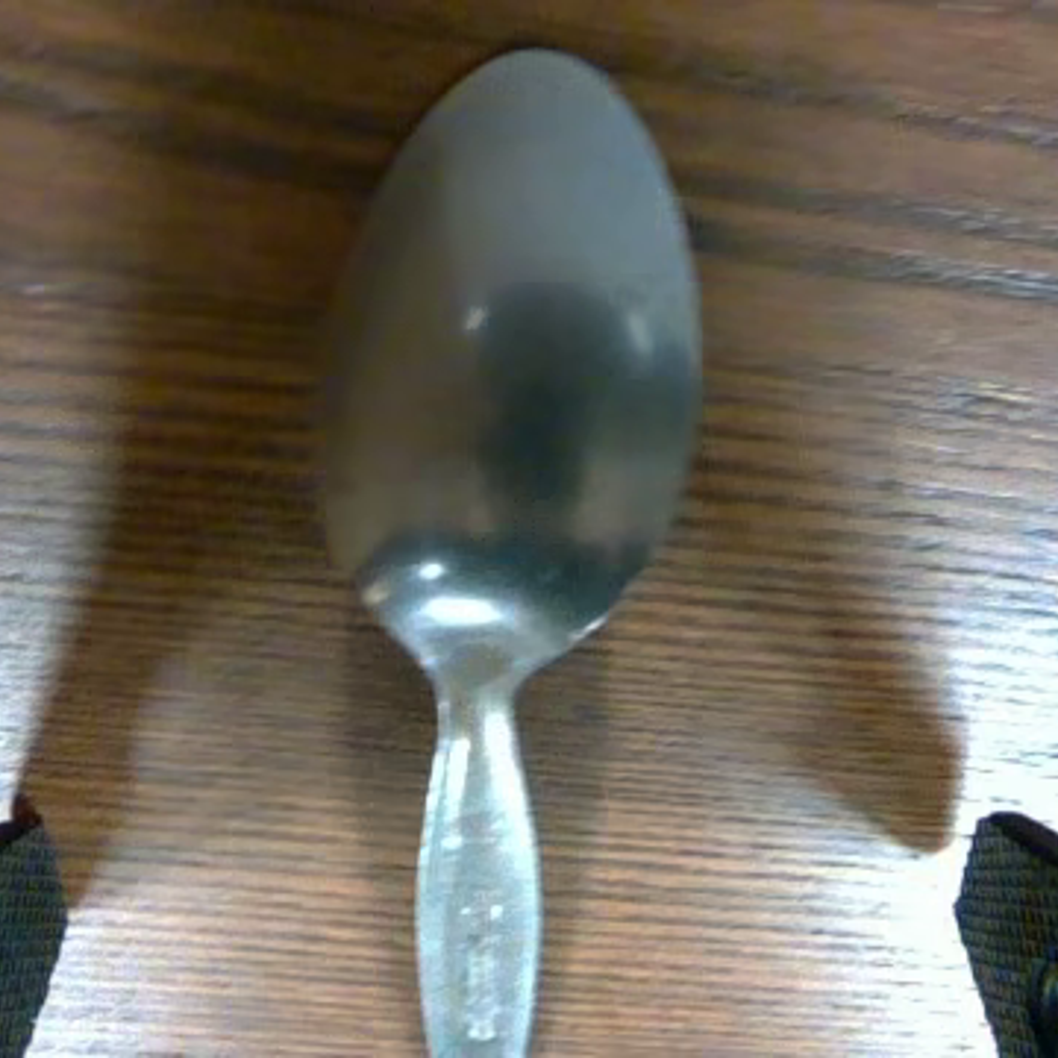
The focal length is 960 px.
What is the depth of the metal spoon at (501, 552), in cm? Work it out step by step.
Real span: about 2.4 cm
Opposite edges: (331, 546), (645, 558)
Span in pixels = sqrt((645 - 331)^2 + (558 - 546)^2) = 314 px
Depth = focal length * real span / span in pixels = 960 * 2.4 / 314 = 7.3 cm
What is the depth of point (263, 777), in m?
0.094
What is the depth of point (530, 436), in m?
0.067
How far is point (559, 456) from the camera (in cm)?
6.8
